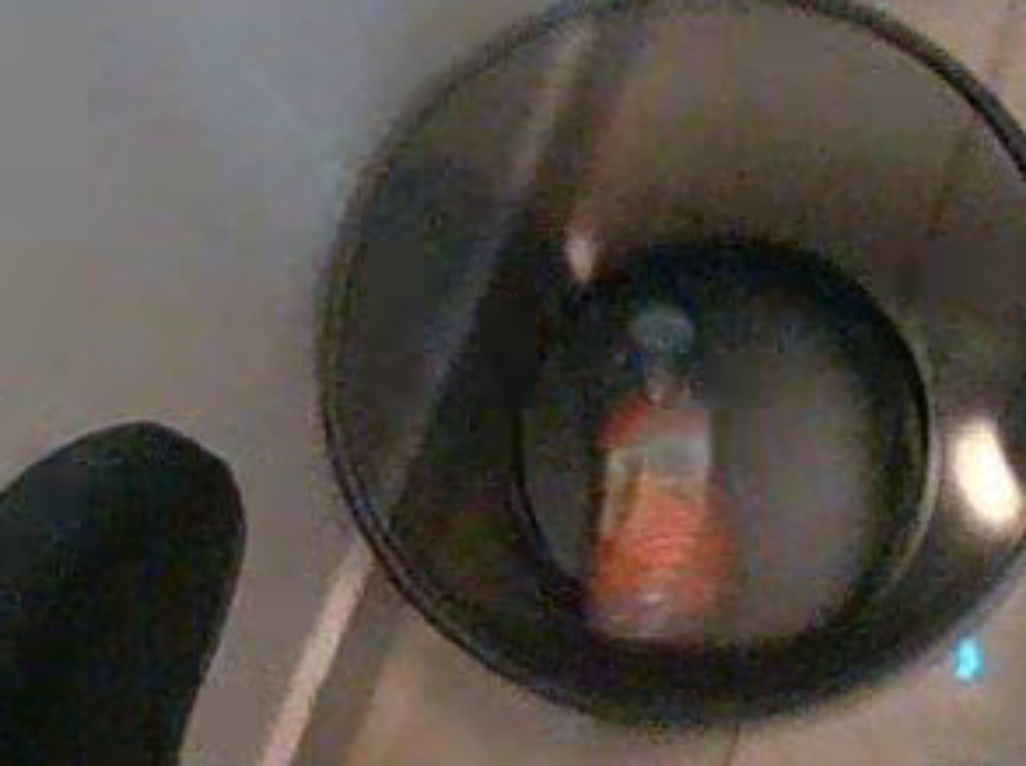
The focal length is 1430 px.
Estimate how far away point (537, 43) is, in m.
0.508
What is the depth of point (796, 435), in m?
0.640
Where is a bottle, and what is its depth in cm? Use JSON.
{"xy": [663, 533], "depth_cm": 64.0}
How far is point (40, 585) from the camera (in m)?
0.075
